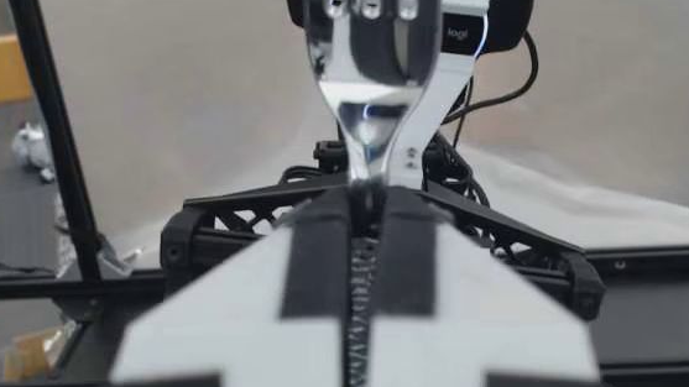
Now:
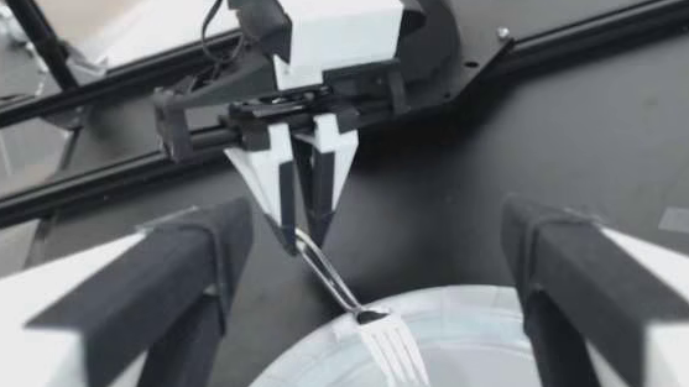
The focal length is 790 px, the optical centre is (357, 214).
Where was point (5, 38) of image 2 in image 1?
[22, 160]
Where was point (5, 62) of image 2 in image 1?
[12, 182]
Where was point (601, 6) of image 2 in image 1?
[630, 347]
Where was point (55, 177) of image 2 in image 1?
[52, 376]
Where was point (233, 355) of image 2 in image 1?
out of view
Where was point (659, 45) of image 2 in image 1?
out of view
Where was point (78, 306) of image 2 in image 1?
on the gripper
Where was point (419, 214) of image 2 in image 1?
out of view
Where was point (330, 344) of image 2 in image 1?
out of view
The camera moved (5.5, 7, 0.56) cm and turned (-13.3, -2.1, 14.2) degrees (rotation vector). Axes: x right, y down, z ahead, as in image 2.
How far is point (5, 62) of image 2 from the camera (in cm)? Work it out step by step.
In image 1: (12, 182)
Lens distortion: small
Without the rotation = (12, 182) rotated by (13.3, 2.1, -14.2) degrees = (18, 82)
Disparity in y = 82 - 62 = 20 px
Pixels from centre = 82 - 214 = -132 px
Depth = (focal length · move down - pixels from centre · move ahead) / disparity = (790 · 7 - (-132) · 0.56) / 20 = (5530 - (-73.92)) / 20 = 5603.92 / 20 = 280.2 cm
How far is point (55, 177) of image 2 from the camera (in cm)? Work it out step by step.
In image 1: (52, 376)
Lens distortion: small
Without the rotation = (52, 376) rotated by (13.3, 2.1, -14.2) degrees = (118, 254)
Disparity in y = 254 - 177 = 77 px
Pixels from centre = 254 - 214 = 40 px
Depth = (focal length · move down - pixels from centre · move ahead) / disparity = (790 · 7 - 40 · 0.56) / 77 = (5530 - 22.4) / 77 = 5507.6 / 77 = 71.5 cm
